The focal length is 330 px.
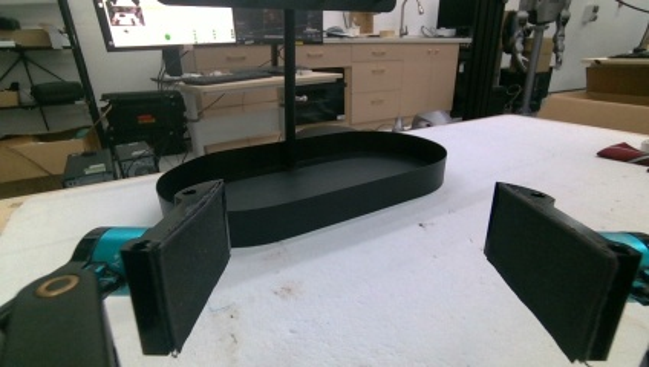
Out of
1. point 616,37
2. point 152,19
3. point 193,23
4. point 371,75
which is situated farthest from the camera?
point 616,37

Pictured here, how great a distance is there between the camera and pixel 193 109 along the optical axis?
1.695 m

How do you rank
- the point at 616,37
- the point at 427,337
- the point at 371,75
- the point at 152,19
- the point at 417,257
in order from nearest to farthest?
1. the point at 427,337
2. the point at 417,257
3. the point at 152,19
4. the point at 371,75
5. the point at 616,37

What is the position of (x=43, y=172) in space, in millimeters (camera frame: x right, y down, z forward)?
(-1712, -71, 2006)

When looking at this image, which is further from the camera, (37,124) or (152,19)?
(37,124)

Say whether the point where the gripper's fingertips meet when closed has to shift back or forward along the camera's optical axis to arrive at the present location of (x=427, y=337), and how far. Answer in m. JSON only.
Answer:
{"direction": "forward", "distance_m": 0.056}

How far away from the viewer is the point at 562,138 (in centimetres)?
51.8

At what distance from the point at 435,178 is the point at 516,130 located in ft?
1.094

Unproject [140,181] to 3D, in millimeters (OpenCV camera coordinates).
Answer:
(-214, -3, 383)

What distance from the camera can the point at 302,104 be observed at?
2.199m

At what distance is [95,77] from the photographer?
256.8 centimetres

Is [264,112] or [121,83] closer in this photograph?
[264,112]

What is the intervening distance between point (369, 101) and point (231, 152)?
2.157 meters

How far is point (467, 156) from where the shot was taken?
0.442 m

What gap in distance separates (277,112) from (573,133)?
1649 millimetres

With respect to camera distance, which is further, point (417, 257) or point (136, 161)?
point (136, 161)

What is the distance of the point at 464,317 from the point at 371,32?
279.2 cm

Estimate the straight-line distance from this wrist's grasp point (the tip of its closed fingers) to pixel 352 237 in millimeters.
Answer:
151

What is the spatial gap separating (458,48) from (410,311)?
290.0 cm

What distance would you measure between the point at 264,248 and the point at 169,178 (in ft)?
0.429

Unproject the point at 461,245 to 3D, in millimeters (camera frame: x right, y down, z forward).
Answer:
(102, 46, 246)

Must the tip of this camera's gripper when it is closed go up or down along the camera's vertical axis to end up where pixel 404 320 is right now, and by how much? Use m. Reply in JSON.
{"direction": "down", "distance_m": 0.067}

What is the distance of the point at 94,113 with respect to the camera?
2.389 m

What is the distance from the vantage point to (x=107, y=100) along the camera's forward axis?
2377 mm

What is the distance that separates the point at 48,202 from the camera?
33.3cm

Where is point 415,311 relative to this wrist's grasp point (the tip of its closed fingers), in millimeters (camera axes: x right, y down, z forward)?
(42, 65, 74)

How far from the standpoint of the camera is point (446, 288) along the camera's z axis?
0.667 feet
